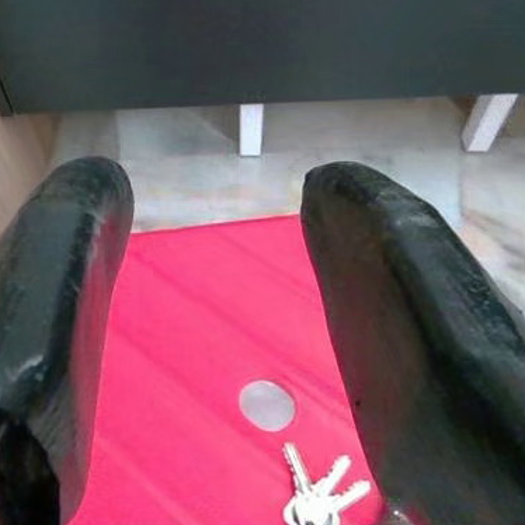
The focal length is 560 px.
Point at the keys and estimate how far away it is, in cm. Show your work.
Location: (319, 499)
Edges: (294, 492), (368, 492)
Size in the image = 368 - 294 = 74 px
Physical size ~ 3.9 cm
Distance from the camera = focal length * physical size / size in the image = 560 * 3.9 / 74 = 29.5 cm
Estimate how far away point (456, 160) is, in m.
1.01
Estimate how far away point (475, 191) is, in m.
0.97
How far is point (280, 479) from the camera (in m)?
0.31
